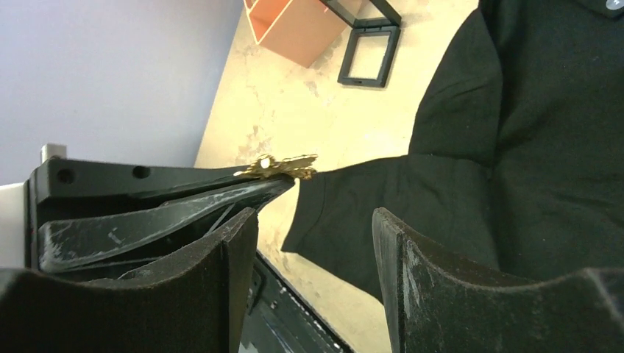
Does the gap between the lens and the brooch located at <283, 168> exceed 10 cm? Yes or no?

Yes

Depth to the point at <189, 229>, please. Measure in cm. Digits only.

19.2

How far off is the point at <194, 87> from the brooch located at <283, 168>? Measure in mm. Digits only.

580

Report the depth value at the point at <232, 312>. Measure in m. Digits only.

0.104

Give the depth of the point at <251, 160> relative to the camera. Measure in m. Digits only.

0.544

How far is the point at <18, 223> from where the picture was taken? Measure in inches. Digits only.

5.9

